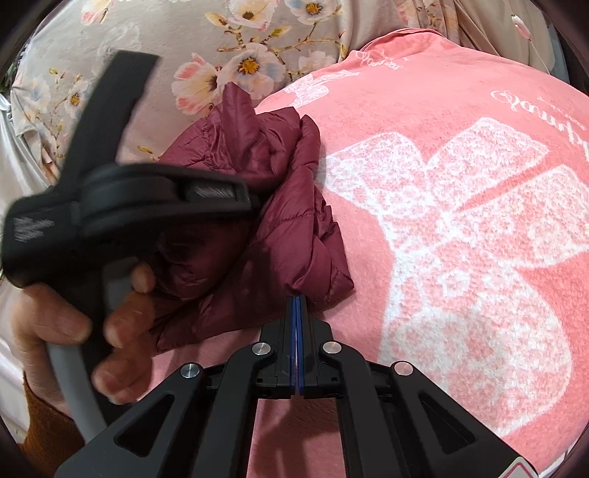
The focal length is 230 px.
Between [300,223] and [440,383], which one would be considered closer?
[440,383]

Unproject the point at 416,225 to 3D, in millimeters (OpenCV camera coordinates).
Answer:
(77, -13, 131)

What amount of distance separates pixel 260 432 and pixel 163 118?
2.751ft

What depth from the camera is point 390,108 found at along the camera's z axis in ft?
0.83

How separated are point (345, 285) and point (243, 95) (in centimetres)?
18.3

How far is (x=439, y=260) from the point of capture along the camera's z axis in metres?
0.11

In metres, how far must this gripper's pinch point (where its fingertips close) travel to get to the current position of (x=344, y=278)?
0.03

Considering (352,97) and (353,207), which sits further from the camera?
(352,97)

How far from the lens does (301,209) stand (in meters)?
0.15

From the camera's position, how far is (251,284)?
0.466ft

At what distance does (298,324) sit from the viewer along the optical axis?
97 mm

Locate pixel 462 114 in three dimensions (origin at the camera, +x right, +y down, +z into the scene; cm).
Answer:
(18.5, -14.7, 17.1)

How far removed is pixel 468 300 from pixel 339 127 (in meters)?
0.28

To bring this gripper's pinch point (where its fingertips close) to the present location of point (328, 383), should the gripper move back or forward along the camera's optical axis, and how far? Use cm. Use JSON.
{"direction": "back", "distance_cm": 6.3}

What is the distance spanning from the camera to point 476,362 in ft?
0.23

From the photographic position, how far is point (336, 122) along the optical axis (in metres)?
0.30

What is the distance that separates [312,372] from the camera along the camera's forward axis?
0.233 feet

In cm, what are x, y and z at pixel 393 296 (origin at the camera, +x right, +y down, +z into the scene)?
(5.3, 2.7, 11.4)

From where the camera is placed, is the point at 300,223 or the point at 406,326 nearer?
the point at 406,326

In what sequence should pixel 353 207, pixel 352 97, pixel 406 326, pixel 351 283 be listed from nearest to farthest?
pixel 406 326
pixel 351 283
pixel 353 207
pixel 352 97

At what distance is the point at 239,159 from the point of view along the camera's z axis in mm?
169

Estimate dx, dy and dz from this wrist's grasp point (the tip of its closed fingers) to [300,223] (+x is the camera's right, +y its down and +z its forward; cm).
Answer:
(0.2, -5.2, 1.7)

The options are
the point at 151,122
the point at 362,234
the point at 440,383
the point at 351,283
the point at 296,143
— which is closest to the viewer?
the point at 440,383

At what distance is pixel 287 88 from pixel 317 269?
710mm

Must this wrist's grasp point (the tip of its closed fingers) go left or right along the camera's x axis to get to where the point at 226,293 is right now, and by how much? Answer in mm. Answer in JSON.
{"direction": "left", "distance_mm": 48}

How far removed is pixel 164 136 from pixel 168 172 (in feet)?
2.62

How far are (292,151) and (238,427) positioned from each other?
0.20 metres
